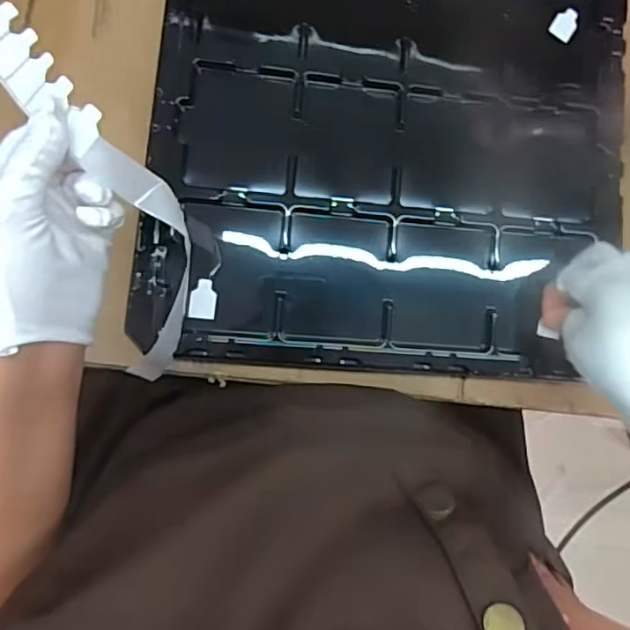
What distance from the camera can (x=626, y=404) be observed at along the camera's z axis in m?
0.358

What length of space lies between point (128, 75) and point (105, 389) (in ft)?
0.895

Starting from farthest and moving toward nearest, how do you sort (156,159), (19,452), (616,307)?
(156,159), (616,307), (19,452)

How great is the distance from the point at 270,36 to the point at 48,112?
0.659ft

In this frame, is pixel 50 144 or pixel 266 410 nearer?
pixel 50 144

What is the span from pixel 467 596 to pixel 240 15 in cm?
40.4

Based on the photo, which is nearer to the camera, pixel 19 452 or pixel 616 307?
pixel 19 452

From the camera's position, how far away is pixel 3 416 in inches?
12.20

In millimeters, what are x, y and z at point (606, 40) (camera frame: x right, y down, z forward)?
(244, -230, 428)

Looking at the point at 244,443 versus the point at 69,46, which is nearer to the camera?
the point at 244,443

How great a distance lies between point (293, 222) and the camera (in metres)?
0.425

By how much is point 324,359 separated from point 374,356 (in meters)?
0.037

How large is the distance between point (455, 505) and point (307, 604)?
9.0 cm

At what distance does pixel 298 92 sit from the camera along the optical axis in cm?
42.0

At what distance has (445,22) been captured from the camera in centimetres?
42.6

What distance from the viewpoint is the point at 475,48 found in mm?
433

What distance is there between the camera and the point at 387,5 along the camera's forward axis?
1.373 ft

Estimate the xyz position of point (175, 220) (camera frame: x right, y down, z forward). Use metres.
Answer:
(-0.080, -0.057, 0.332)

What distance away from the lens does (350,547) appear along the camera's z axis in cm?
29.8

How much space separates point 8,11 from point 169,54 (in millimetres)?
135

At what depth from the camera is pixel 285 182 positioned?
0.427 meters

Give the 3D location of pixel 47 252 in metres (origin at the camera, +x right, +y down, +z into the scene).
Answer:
(-0.133, -0.034, 0.294)

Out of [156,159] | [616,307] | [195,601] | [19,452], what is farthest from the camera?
[156,159]
